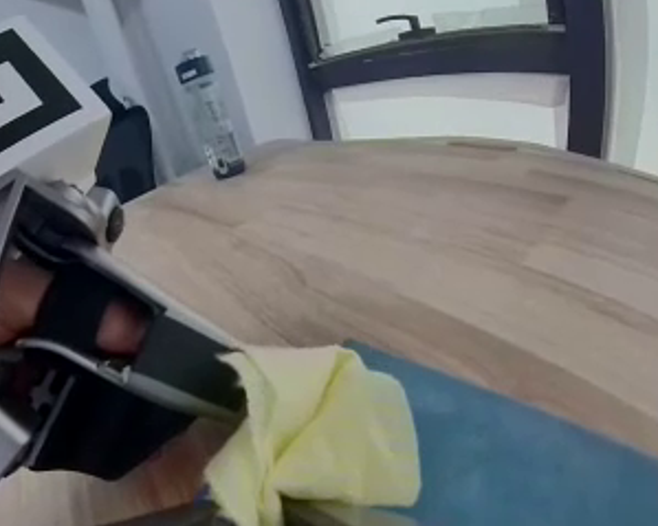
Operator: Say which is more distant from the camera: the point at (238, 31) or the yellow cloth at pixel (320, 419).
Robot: the point at (238, 31)
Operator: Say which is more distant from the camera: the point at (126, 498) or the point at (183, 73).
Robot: the point at (183, 73)
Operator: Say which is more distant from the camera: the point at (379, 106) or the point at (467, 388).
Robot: the point at (379, 106)
